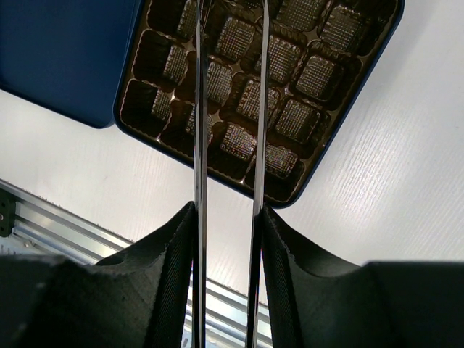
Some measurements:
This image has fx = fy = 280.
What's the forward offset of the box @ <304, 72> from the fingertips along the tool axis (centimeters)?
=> 15.0 centimeters
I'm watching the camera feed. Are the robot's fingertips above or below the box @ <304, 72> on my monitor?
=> Below
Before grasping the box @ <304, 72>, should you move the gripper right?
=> Yep
